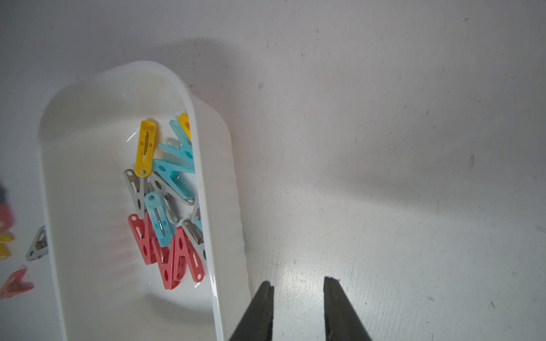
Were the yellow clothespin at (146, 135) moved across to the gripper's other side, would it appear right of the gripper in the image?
yes

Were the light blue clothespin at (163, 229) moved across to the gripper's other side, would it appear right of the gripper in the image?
yes

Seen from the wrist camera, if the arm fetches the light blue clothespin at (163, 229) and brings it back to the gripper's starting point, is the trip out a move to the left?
yes

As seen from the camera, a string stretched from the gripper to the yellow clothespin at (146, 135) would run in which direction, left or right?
left

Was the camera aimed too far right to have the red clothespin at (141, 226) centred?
yes

